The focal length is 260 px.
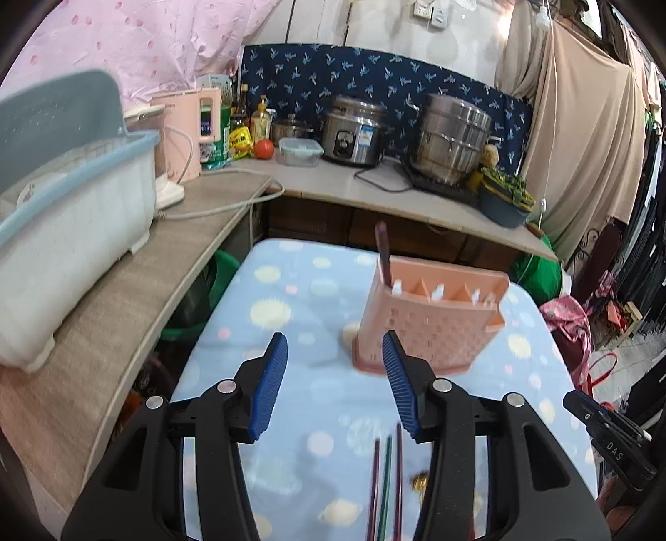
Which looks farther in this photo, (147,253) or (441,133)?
(441,133)

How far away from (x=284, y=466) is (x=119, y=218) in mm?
365

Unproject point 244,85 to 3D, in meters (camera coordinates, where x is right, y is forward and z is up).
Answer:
(-0.372, 0.811, 0.767)

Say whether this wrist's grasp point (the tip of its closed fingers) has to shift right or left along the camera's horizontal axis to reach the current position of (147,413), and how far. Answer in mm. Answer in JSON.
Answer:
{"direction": "left", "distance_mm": 59}

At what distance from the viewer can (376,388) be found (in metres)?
0.30

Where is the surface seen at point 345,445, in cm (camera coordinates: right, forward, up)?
(1.3, 23.7, -19.6)

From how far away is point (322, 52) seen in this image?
0.83 m

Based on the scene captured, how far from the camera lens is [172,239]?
369mm

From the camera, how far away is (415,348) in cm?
28.4

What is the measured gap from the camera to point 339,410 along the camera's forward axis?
0.27 metres

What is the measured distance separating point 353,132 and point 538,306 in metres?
1.09

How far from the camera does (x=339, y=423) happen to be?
0.846ft

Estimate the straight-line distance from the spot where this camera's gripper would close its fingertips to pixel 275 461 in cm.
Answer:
19.6

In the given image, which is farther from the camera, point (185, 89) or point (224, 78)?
point (224, 78)

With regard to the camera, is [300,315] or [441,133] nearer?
[300,315]

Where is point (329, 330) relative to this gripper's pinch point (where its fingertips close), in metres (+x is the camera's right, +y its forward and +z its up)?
(-0.006, 0.236, -0.053)

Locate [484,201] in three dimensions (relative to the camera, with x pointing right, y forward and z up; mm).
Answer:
(550, 796, 251)

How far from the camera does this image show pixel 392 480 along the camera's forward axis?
0.20 m

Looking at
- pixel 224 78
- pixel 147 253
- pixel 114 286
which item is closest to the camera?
pixel 114 286

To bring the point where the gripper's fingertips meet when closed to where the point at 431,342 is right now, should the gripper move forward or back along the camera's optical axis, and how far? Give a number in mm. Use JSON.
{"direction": "forward", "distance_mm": 143}

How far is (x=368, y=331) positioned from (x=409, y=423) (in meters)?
0.22

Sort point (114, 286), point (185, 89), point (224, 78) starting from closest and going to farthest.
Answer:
1. point (114, 286)
2. point (185, 89)
3. point (224, 78)

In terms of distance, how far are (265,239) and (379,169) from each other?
523 millimetres

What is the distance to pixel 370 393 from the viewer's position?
294mm

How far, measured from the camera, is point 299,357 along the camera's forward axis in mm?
323

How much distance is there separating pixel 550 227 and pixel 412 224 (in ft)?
3.43

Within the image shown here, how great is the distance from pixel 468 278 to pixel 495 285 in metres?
0.05
